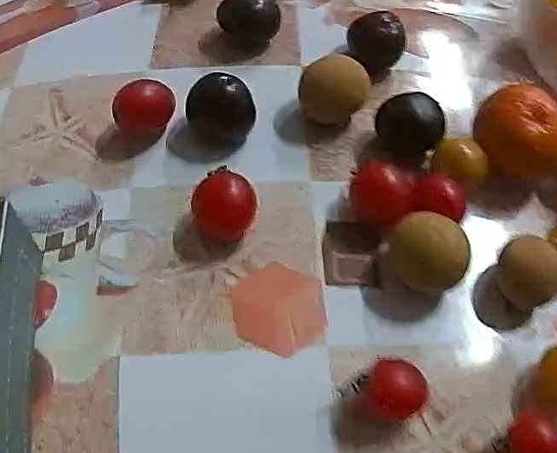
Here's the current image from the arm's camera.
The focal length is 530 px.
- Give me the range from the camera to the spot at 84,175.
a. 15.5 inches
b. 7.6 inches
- b
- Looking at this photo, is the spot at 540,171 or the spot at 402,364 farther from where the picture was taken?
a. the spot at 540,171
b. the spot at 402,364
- a
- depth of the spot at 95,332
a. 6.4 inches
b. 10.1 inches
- a
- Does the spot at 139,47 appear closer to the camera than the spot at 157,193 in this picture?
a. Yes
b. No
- b
